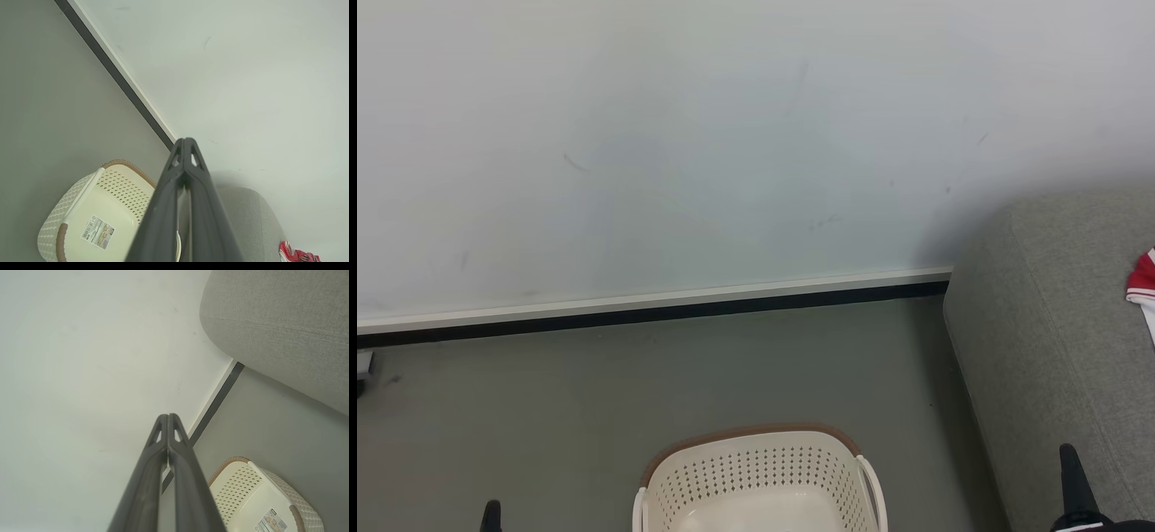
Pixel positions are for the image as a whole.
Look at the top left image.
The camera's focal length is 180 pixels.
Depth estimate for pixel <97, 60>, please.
Roughly 0.605 meters.
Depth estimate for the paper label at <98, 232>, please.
Roughly 0.459 meters.
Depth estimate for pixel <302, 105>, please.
Roughly 0.536 meters.
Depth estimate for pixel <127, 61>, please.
Roughly 0.593 meters.
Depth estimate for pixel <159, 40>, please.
Roughly 0.526 meters.
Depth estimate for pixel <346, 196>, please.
Roughly 0.711 meters.
